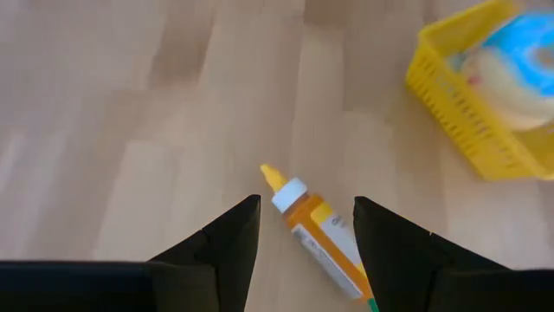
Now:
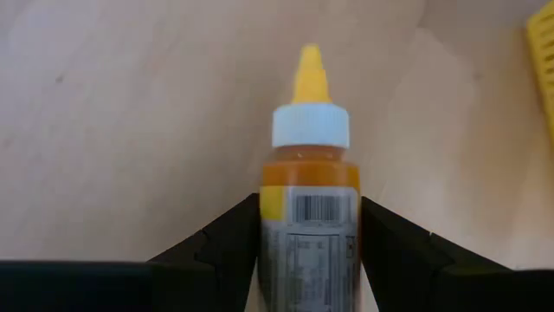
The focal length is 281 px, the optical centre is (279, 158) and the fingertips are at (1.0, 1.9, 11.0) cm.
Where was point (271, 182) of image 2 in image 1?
[294, 224]
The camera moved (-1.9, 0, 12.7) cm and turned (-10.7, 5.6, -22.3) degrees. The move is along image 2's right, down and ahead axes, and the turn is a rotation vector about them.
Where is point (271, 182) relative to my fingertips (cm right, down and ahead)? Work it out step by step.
Same point in image 1: (294, 224)
Lens distortion: small
With the camera's turn undone = (294, 224) rotated by (10.7, -5.6, 22.3) degrees = (251, 167)
Disparity in x = 251 − 271 = -20 px
Pixels from centre = 251 − 279 = -28 px
Depth = (focal length × move right − pixels from centre × move ahead) / disparity = (281 × (-1.9) − (-28) × 12.7) / (-20) = (-533.9 − (-355.6)) / (-20) = -178.3 / (-20) = 8.9 cm
Right of the camera = (x − centre x) × depth / focal length = (271 − 279) × 8.9 / 281 = -0.3 cm
Down from the camera = (y − centre y) × depth / focal length = (182 − 158) × 8.9 / 281 = 0.8 cm
From the fingertips = (right, down, depth) − fingertips = (-0.3, 0.8, 8.9) − (1.0, 1.9, 11.0) = (-1.3, -1.1, -2.1) cm
Would closing now pinch that exact spot? maybe
